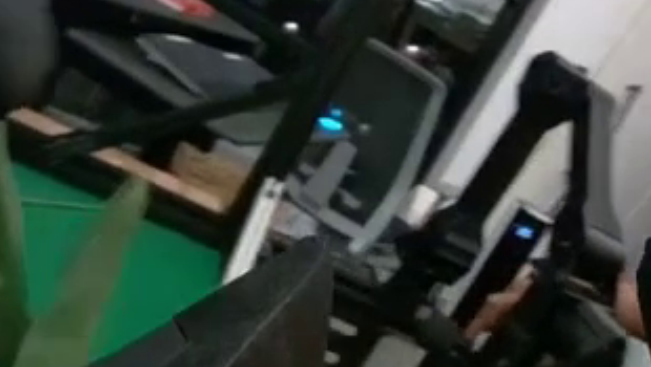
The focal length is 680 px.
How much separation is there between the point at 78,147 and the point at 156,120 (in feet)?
0.29

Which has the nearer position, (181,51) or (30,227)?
(30,227)

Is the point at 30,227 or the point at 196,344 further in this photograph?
the point at 30,227

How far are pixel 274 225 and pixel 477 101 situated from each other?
243.2cm

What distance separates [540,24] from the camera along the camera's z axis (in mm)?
3021

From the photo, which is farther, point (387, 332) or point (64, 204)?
point (387, 332)

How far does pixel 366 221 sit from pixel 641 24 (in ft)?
5.68

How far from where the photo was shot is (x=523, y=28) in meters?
3.04

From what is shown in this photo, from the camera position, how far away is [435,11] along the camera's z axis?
10.979 ft

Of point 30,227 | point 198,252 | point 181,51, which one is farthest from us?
point 181,51

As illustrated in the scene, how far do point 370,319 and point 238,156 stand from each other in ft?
1.17

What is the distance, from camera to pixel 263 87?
813mm

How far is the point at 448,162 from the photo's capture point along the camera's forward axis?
10.478 feet

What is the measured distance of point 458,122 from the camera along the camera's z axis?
10.660 feet

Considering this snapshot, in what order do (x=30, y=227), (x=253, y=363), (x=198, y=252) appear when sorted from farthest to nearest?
(x=198, y=252) > (x=30, y=227) > (x=253, y=363)

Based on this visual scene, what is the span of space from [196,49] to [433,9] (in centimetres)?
224.2

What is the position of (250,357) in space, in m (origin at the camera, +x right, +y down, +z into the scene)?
(-0.007, 0.018, 0.072)

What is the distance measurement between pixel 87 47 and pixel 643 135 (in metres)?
2.71

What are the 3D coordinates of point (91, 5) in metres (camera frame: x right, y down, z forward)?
(-0.374, -0.291, 1.157)

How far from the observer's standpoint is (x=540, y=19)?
301.2cm

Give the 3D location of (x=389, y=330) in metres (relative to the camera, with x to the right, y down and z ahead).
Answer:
(0.088, 0.196, 0.916)

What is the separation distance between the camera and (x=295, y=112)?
817 millimetres

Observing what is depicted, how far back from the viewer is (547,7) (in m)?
2.99
